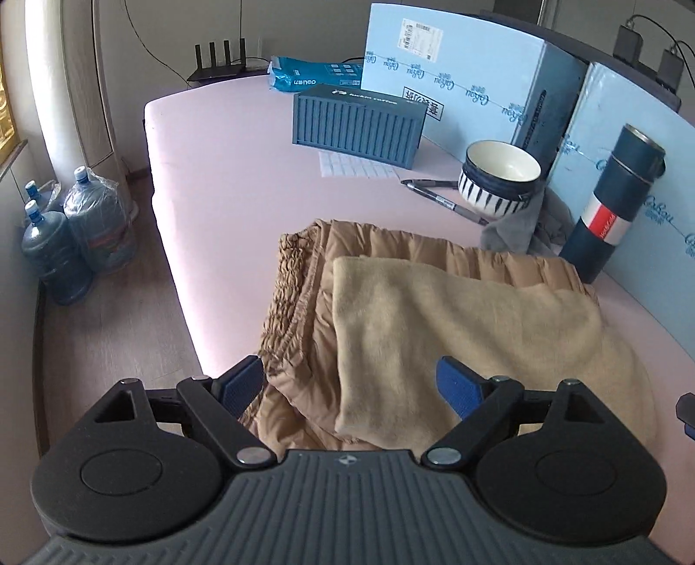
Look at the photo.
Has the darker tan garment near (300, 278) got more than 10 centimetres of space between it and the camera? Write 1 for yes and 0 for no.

1

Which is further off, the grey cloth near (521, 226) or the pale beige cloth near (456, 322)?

The grey cloth

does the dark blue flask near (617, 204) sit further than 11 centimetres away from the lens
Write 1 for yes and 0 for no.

1

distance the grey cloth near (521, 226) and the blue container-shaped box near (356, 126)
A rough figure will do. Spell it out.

Thirty centimetres

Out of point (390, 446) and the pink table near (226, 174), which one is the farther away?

The pink table near (226, 174)

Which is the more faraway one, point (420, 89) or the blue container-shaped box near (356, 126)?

Point (420, 89)

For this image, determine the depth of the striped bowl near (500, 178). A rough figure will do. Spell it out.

Thirty-seven centimetres

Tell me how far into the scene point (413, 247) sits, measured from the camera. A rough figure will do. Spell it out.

Twenty-nine centimetres

